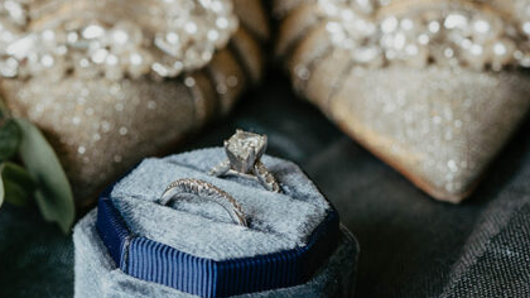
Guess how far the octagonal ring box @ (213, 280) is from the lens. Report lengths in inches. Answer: about 8.3 inches
